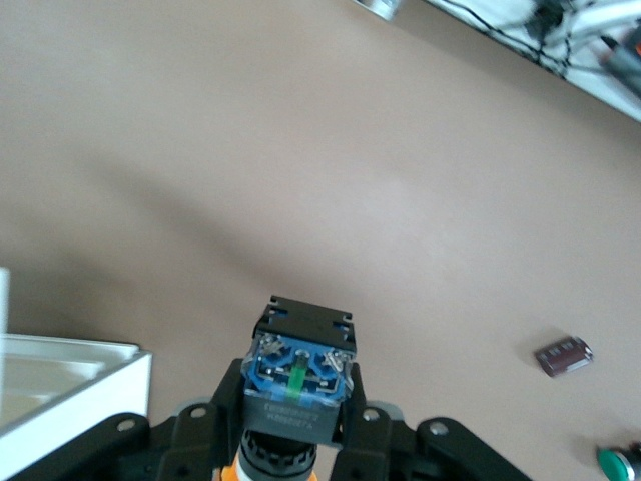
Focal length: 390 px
**What's the distance to the surface at [551, 206] from the camera position? (in millimeters) Digits only.**
465

**Which one's nearer, the surface at [533, 46] or the surface at [312, 399]?**
surface at [312, 399]

**Using depth, how far is the surface at [244, 55] from the blue relay at [297, 387]? (in millimeters) Digits only.**
462

